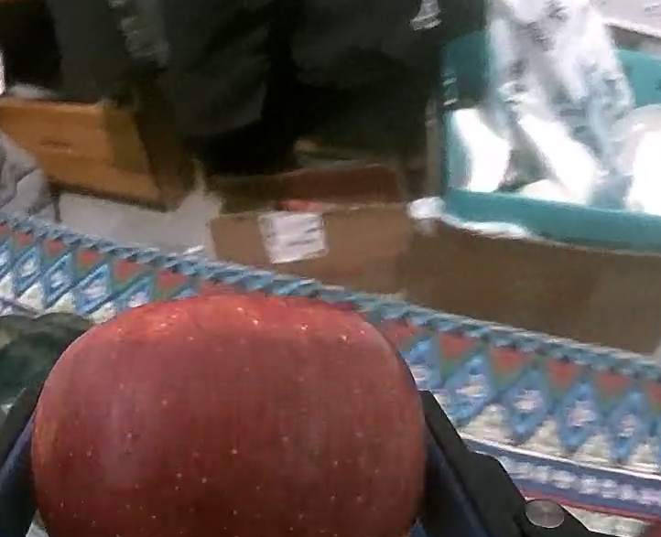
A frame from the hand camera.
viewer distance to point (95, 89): 0.627 meters
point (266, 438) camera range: 0.073 meters
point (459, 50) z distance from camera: 0.586 meters
